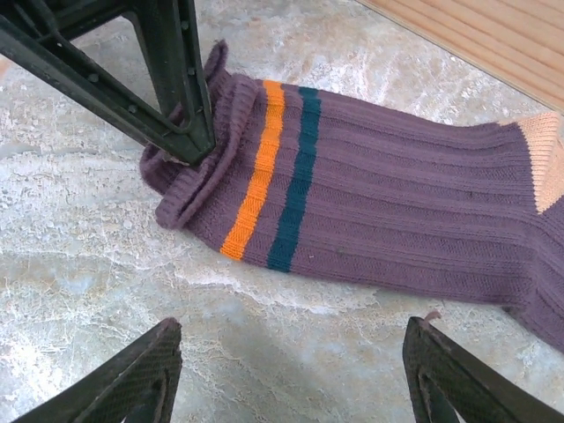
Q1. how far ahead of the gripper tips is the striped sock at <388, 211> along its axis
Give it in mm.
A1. The approach-axis offset between the TCP and the striped sock at <388, 211> is 64 millimeters.

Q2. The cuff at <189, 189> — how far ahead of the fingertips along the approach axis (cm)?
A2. Depth-wise, along the approach, the cuff at <189, 189> lies in front of the fingers by 6 centimeters.

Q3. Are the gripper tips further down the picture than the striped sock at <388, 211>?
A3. Yes.

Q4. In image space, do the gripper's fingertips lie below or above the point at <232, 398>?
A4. In the picture, the gripper's fingertips are above the point at <232, 398>.

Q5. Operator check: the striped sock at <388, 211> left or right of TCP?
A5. Relative to my fingers, the striped sock at <388, 211> is on my right.

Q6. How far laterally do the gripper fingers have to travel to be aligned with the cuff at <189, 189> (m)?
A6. To be in line with the cuff at <189, 189>, the fingertips should slide 0.04 meters left.

